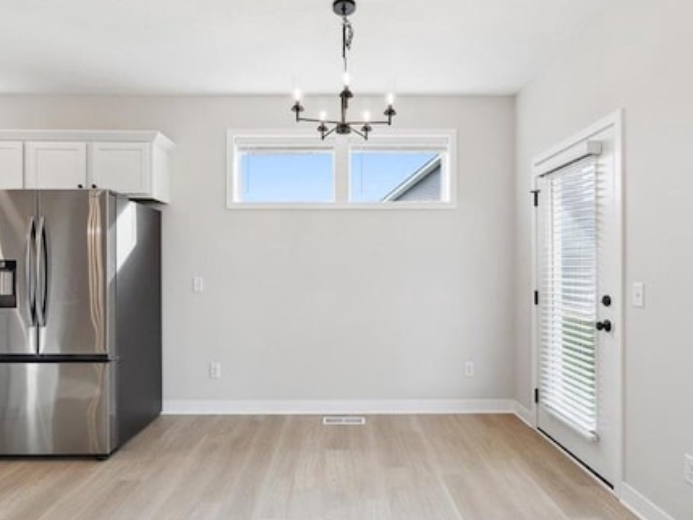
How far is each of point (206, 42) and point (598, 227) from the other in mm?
2779

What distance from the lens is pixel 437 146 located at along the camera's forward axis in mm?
4479

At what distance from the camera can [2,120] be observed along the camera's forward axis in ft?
14.2

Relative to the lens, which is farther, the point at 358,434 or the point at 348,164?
the point at 348,164

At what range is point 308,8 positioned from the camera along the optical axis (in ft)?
9.59

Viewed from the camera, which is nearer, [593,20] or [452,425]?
[593,20]

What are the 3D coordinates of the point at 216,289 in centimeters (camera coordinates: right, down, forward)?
(-115, 26, 433)

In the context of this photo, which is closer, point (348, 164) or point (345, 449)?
point (345, 449)

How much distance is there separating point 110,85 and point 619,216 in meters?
3.91

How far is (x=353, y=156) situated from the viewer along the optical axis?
14.7 feet

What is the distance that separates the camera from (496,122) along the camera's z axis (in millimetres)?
4416

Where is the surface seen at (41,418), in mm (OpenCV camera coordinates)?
(-2055, 1071, 3288)

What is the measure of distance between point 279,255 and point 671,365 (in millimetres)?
2991

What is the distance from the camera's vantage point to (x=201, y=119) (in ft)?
14.3

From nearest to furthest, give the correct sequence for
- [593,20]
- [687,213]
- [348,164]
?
[687,213] < [593,20] < [348,164]

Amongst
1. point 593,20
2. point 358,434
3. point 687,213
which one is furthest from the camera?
point 358,434

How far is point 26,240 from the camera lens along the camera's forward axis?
10.9 ft

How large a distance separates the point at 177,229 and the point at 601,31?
11.4 feet

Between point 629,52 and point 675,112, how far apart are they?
572mm

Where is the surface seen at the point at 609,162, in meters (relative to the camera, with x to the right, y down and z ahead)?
(1.48, -0.55, 2.80)

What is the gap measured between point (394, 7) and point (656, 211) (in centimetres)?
181

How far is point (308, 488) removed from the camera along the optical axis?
282cm

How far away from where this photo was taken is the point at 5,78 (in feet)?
13.1
